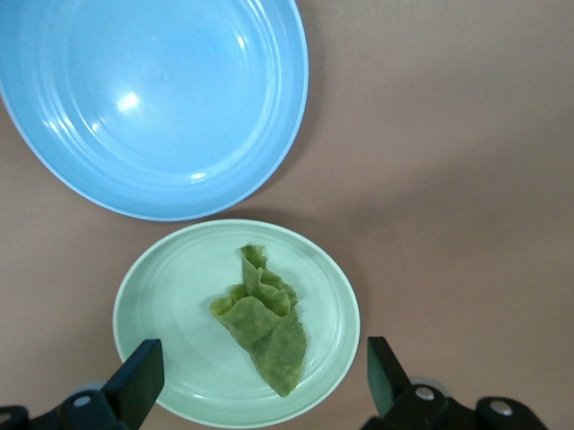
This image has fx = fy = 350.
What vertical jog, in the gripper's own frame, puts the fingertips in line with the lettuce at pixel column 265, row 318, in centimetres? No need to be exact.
Down by 3 centimetres.
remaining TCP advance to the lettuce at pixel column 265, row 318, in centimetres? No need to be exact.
10 centimetres.
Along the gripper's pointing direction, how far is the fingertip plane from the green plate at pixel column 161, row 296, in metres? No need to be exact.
0.12 metres.
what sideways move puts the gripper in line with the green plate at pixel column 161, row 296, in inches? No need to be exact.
Left by 4 inches.
